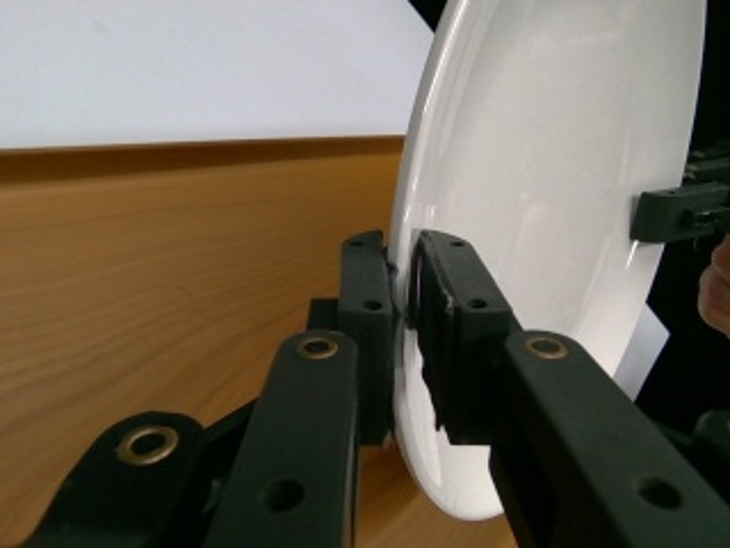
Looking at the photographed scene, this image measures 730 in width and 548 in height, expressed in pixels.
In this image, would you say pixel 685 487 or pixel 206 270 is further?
pixel 206 270

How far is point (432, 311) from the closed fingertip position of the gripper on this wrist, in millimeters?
21

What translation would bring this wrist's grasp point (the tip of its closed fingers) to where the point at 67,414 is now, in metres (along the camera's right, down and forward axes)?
(-0.102, 0.037, 0.038)

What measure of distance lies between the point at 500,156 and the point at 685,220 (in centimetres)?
11.5

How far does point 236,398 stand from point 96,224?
0.086 meters

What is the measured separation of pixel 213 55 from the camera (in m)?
0.297

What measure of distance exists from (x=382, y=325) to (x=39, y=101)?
0.668 feet

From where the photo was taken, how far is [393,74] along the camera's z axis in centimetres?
44.9

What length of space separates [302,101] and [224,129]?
7.9 cm

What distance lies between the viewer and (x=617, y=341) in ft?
0.764

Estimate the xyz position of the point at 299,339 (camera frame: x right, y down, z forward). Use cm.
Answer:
(-1.0, 1.0, 7.7)

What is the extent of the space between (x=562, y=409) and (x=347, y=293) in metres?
0.041

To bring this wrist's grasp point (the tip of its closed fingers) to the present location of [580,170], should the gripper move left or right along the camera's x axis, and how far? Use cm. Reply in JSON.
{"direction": "right", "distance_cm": 7.1}

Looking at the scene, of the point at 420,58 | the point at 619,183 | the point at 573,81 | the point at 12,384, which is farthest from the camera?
the point at 420,58

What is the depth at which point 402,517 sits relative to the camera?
20.2cm

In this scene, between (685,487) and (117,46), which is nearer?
(685,487)

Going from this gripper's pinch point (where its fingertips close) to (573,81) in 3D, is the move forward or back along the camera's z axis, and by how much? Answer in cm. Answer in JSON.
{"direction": "forward", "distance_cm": 5.4}

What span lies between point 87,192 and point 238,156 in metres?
0.079

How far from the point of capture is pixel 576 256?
0.207 m

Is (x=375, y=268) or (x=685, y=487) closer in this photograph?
(x=685, y=487)

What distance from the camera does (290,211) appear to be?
0.260m

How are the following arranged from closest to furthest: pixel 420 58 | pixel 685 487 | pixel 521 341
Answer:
pixel 685 487
pixel 521 341
pixel 420 58

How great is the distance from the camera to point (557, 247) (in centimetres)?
19.5

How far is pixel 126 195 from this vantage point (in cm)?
20.5

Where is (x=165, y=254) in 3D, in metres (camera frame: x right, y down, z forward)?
(-0.081, -0.008, 0.201)

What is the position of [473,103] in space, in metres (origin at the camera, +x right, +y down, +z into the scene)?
(0.029, -0.045, 0.130)

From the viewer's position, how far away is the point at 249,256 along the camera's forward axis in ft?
0.745
